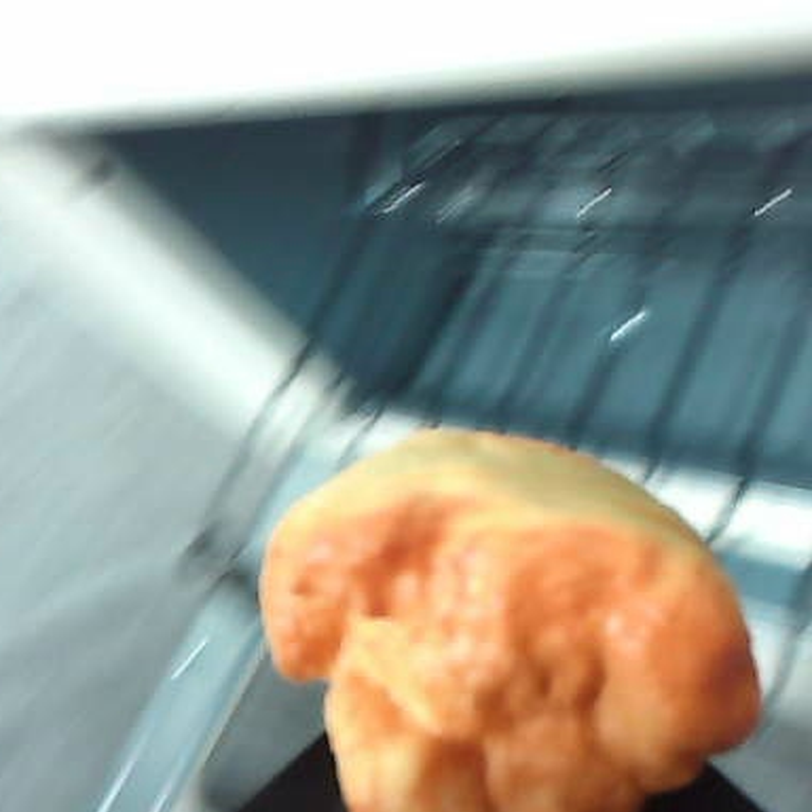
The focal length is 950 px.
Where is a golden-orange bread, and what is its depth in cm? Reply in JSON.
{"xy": [521, 626], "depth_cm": 8.0}
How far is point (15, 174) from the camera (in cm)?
23.6
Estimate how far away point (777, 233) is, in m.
0.321
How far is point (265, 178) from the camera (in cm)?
29.7
